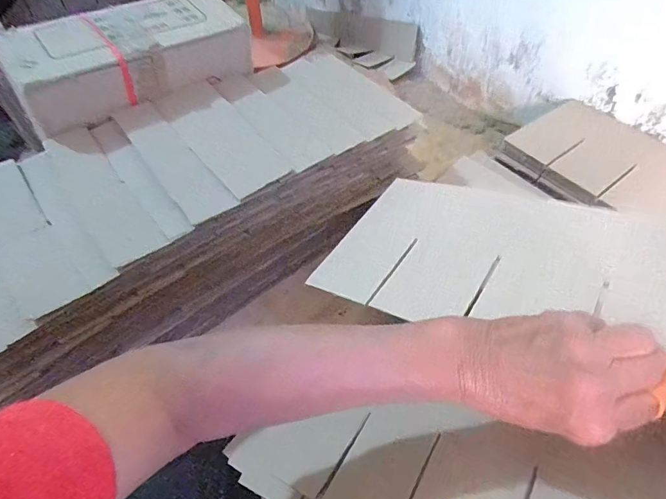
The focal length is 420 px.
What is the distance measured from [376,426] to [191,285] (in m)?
0.250

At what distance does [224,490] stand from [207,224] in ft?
0.944

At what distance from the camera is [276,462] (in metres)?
0.431

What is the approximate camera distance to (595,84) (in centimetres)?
70.8

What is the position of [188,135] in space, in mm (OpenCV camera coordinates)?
(-164, -129, 463)

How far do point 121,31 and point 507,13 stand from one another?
648 mm

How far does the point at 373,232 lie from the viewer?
1.477 ft

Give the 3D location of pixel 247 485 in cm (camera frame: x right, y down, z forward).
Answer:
(-9.0, 24.7, 43.6)

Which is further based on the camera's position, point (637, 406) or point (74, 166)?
point (74, 166)

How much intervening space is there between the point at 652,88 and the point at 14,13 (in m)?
1.303

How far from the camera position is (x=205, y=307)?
1.732ft

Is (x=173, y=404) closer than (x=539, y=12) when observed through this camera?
Yes

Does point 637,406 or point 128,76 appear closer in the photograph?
point 637,406

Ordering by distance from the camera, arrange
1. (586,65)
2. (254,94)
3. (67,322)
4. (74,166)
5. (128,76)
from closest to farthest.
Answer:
(67,322) < (74,166) < (128,76) < (254,94) < (586,65)

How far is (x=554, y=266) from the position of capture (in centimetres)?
36.1

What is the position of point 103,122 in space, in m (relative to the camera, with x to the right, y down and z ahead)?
(-0.269, -0.148, 0.473)

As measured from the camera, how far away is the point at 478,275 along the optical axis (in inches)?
14.67

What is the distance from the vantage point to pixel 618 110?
0.701 metres

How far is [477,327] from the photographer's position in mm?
283

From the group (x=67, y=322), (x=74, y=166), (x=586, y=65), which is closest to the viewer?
(x=67, y=322)

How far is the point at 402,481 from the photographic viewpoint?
1.183 feet

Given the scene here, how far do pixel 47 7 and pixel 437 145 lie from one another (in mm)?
1028

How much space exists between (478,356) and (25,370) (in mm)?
394
